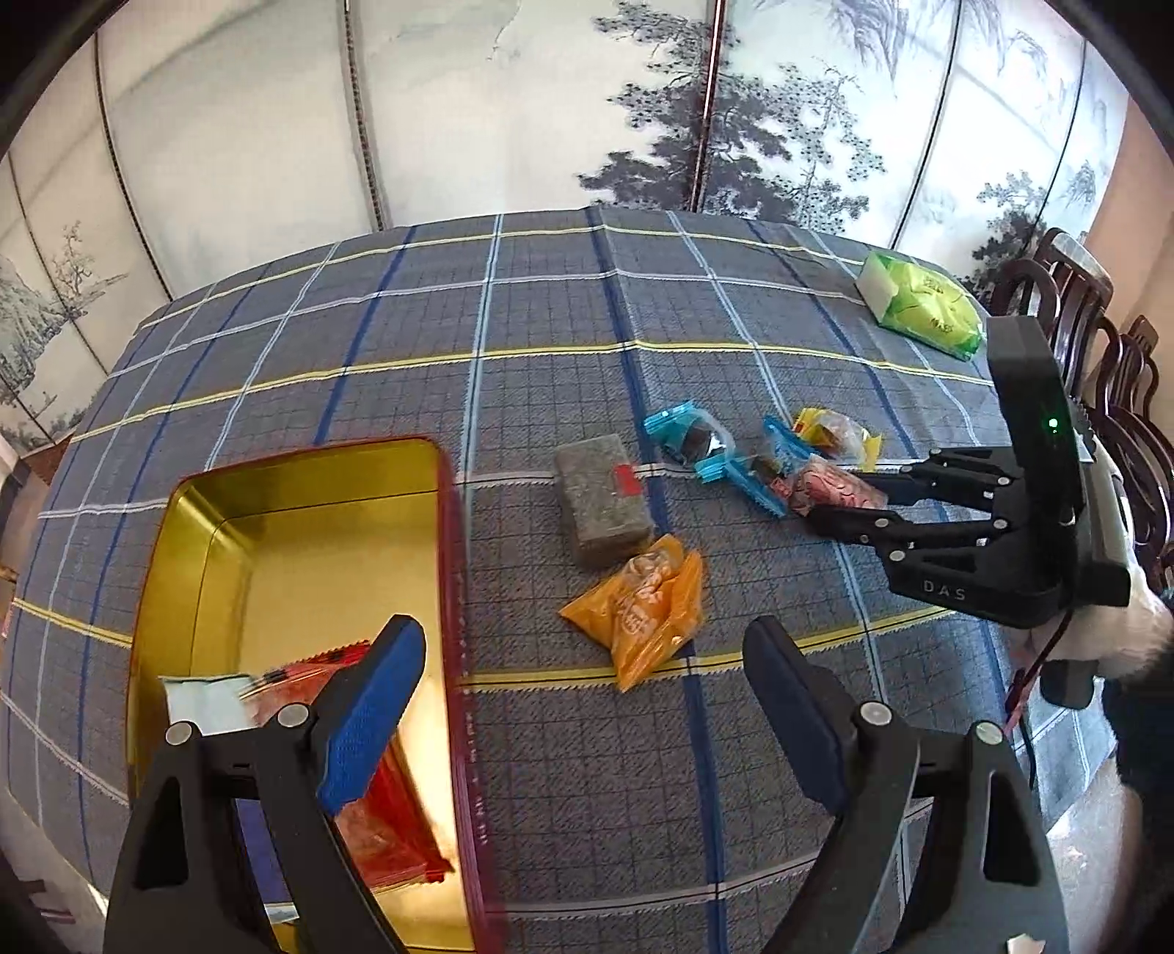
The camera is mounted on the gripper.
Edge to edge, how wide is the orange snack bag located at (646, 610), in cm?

6

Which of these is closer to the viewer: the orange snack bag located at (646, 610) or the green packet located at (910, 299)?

orange snack bag

